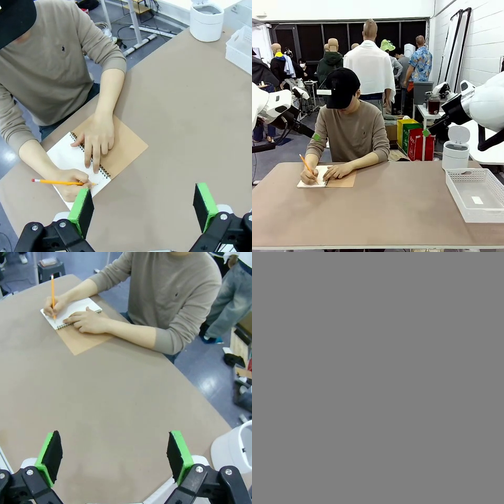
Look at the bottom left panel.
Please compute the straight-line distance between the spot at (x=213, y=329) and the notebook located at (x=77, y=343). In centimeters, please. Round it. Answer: 180 centimeters
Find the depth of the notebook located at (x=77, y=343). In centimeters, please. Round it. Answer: 63 centimeters
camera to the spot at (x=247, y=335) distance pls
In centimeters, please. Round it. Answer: 235 centimeters
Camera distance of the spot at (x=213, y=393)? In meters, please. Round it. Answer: 1.75 meters
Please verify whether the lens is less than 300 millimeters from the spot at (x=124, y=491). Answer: No
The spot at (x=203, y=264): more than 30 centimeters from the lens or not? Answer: Yes
